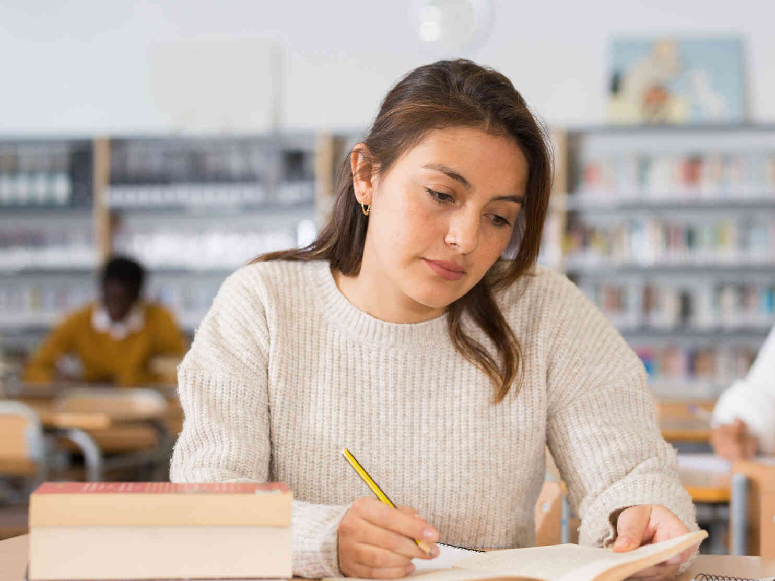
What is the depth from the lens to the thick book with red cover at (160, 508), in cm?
95.7
